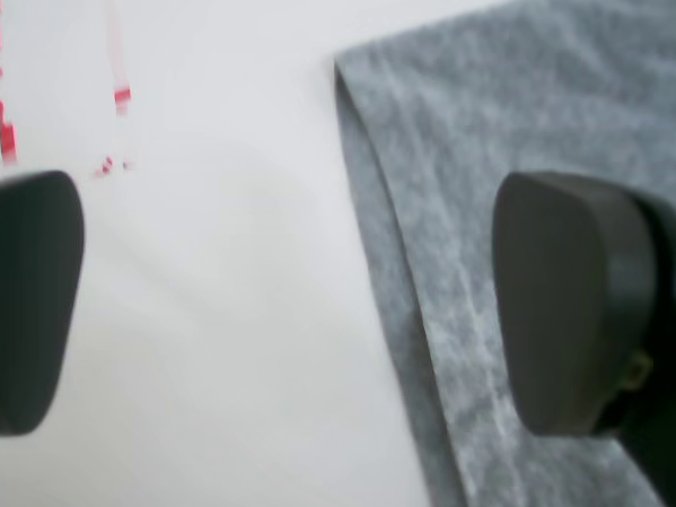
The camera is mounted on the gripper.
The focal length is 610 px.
<question>What depth would a depth sensor at the camera report for pixel x=444, y=475? Tell me briefly.</question>
<answer>Roughly 0.233 m from the viewpoint.</answer>
<question>Tell me how far into the scene pixel x=180, y=279 sits, measured from the camera. Tell me briefly.</question>
<answer>Looks like 0.281 m.</answer>
<question>Checking: how far is pixel x=540, y=122 from my camera right now? Tell me briefly.</question>
<answer>0.242 m, roughly.</answer>
<question>From where the camera is, is pixel x=189, y=207 the more distant one compared to pixel x=397, y=339? (yes/no)</question>
<answer>Yes</answer>
